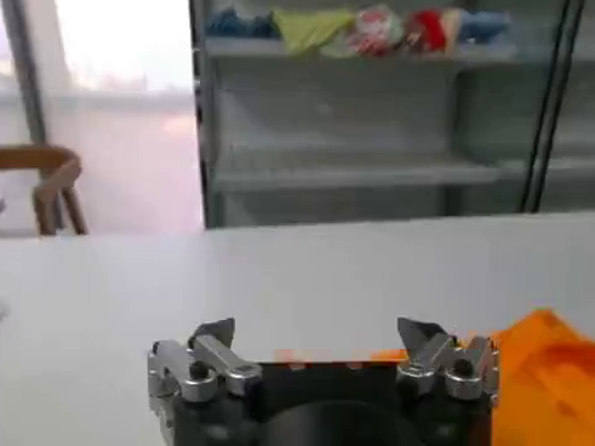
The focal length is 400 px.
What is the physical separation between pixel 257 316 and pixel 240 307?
2.6cm

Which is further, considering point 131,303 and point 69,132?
point 69,132

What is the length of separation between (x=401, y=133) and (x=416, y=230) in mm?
1033

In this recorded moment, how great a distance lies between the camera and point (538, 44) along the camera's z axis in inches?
43.89

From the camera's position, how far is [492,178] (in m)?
1.276

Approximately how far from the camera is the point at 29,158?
1423 mm

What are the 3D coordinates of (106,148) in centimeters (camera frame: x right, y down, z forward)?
(-78.3, -30.4, 162.3)

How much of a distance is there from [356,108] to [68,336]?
1317 mm

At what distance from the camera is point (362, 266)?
0.492 metres

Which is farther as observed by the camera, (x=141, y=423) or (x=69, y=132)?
(x=69, y=132)

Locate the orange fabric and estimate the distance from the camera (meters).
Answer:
(584, 383), 0.275 meters

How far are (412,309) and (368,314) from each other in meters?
0.047

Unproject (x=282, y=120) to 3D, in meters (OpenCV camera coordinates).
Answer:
(-0.054, -0.372, 1.462)

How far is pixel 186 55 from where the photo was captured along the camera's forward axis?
1.520m

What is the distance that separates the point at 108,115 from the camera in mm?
1583

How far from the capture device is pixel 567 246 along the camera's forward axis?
55.2 centimetres

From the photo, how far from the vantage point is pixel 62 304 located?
0.405 m

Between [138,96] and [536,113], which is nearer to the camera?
[536,113]
